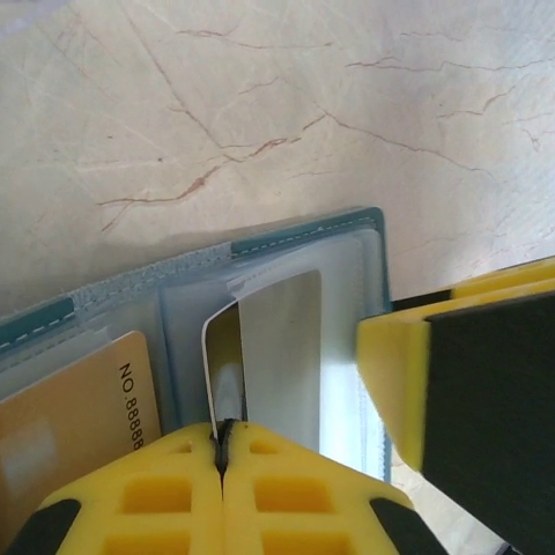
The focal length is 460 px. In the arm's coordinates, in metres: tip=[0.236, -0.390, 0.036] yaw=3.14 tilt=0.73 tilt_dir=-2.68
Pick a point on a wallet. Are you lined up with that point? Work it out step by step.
Wallet: at (308, 237)
Going straight down, the gripper lands at: (188, 428)
Error right in the picture ≈ 0.041 m
Error up in the picture ≈ 0.041 m
Picture right, in the arm's axes = (cos(yaw), sin(yaw)) = (cos(3.14), sin(3.14)) = (-1.000, 0.002)
Picture up, in the arm's axes = (-sin(yaw), cos(yaw)) = (-0.002, -1.000)
Move = error right · picture right + error up · picture up = 0.041 · (-1.000, 0.002) + 0.041 · (-0.002, -1.000) = (-0.041, -0.041) m
New position = tip + move = (0.236, -0.390) + (-0.041, -0.041) = (0.195, -0.431) m
Length of the move = √((-0.041)² + (-0.041)²) = 0.058 m
Lined up (within 0.02 m)? 0.058 ≥ 0.02, so no
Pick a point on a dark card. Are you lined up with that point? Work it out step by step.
Dark card: at (227, 375)
Going straight down, the gripper lands at: (188, 428)
Error right in the picture ≈ 0.010 m
Error up in the picture ≈ 0.010 m
Picture right, in the arm's axes = (cos(yaw), sin(yaw)) = (cos(3.14), sin(3.14)) = (-1.000, 0.002)
Picture up, in the arm's axes = (-sin(yaw), cos(yaw)) = (-0.002, -1.000)
Move = error right · picture right + error up · picture up = 0.010 · (-1.000, 0.002) + 0.010 · (-0.002, -1.000) = (-0.010, -0.010) m
New position = tip + move = (0.236, -0.390) + (-0.010, -0.010) = (0.226, -0.400) m
Length of the move = √((-0.010)² + (-0.010)²) = 0.014 m
Lined up (within 0.02 m)? 0.014 < 0.02, so yes
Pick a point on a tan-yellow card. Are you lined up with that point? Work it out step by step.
Tan-yellow card: at (8, 452)
Going straight down, the gripper lands at: (188, 428)
Error right in the picture ≈ -0.038 m
Error up in the picture ≈ 0.008 m, after correcting for the viewing angle (in raw pixels, the point is below the landing spot)
Picture right, in the arm's axes = (cos(yaw), sin(yaw)) = (cos(3.14), sin(3.14)) = (-1.000, 0.002)
Picture up, in the arm's axes = (-sin(yaw), cos(yaw)) = (-0.002, -1.000)
Move = error right · picture right + error up · picture up = -0.038 · (-1.000, 0.002) + 0.008 · (-0.002, -1.000) = (0.038, -0.008) m
New position = tip + move = (0.236, -0.390) + (0.038, -0.008) = (0.274, -0.398) m
Length of the move = √(0.038² + (-0.008)²) = 0.039 m
Lined up (within 0.02 m)? 0.039 ≥ 0.02, so no
